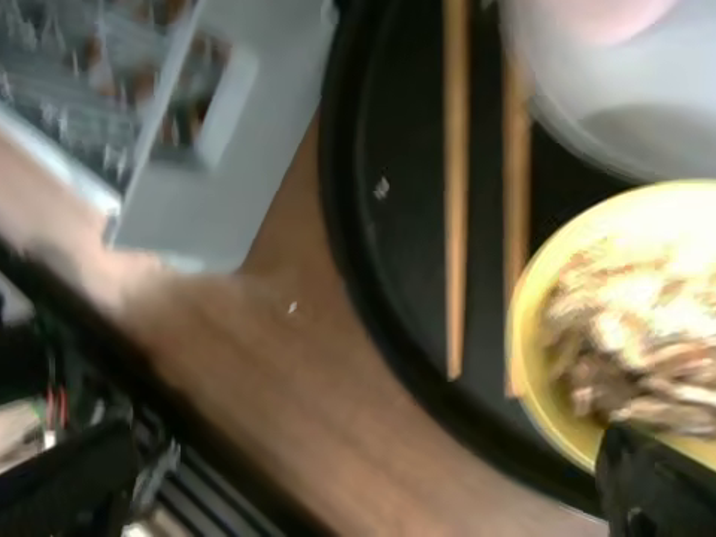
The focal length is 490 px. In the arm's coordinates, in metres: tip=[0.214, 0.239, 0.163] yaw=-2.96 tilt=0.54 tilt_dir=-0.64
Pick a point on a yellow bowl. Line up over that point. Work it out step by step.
Yellow bowl: at (534, 372)
Where the gripper would land: (489, 321)
Gap right in the image ≈ 0.025 m
Gap up in the image ≈ -0.012 m
Image right, in the arm's axes = (cos(yaw), sin(yaw)) = (cos(-2.96), sin(-2.96)) = (-0.984, -0.181)
Image up, in the arm's axes = (-sin(yaw), cos(yaw)) = (0.181, -0.984)
Move = gap right × image right + gap up × image up = 0.025 × (-0.984, -0.181) + (-0.012) × (0.181, -0.984) = (-0.027, 0.007) m
New position = tip + move = (0.214, 0.239) + (-0.027, 0.007) = (0.187, 0.246) m
Distance to move = √((-0.027)² + 0.007²) = 0.028 m
Lined up already (within 0.02 m)? 0.028 ≥ 0.02, so no
